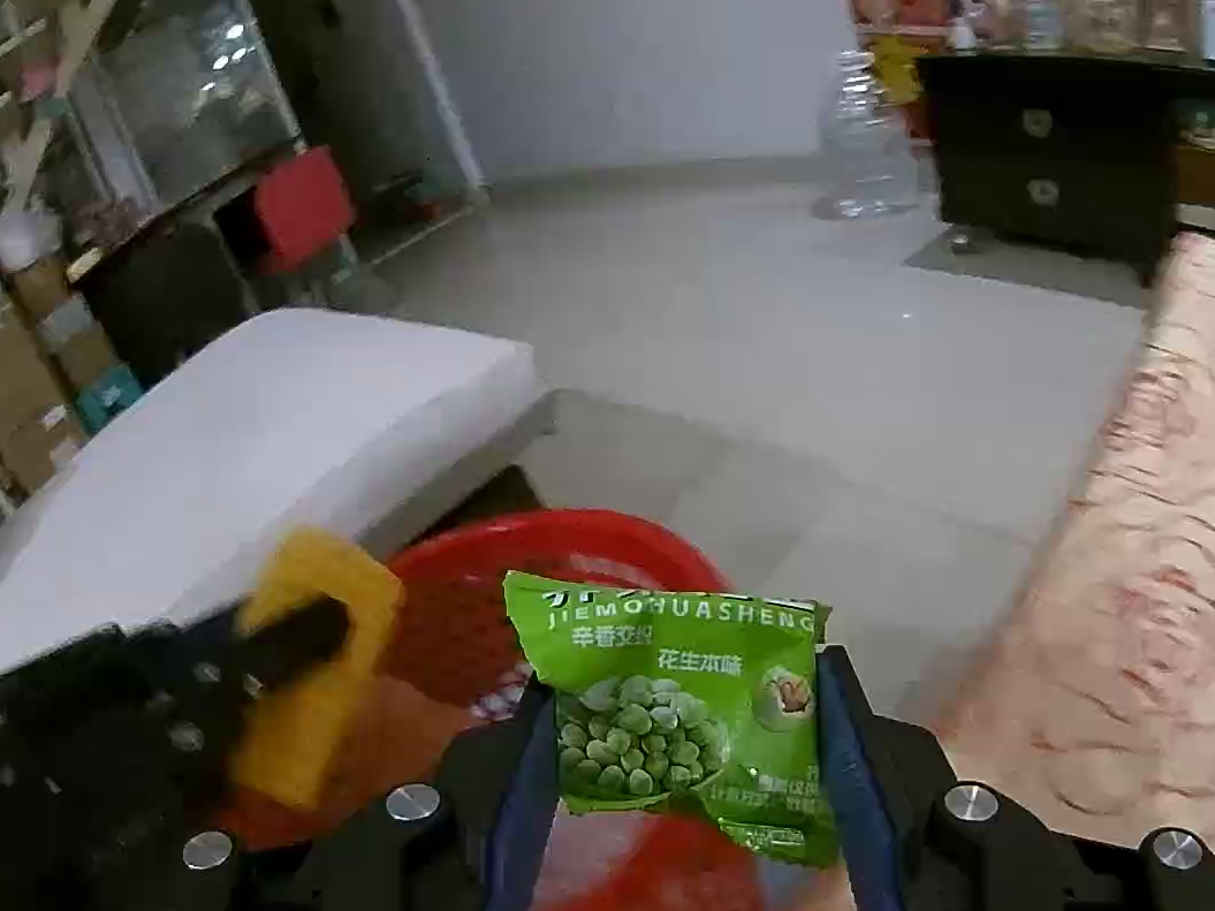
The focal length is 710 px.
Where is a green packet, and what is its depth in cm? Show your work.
Position in the image: (683, 695)
Endpoints: (661, 809), (683, 593)
Size in pixels = sqrt((683 - 661)^2 + (809 - 593)^2) = 217 px
Real size ≈ 3.6 cm
Depth = focal length * real size / size in pixels = 710 * 3.6 / 217 = 11.8 cm
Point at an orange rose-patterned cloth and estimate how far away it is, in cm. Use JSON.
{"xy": [1214, 622], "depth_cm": 21.6}
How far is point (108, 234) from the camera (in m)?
1.792
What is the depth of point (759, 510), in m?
0.976
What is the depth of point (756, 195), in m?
2.070
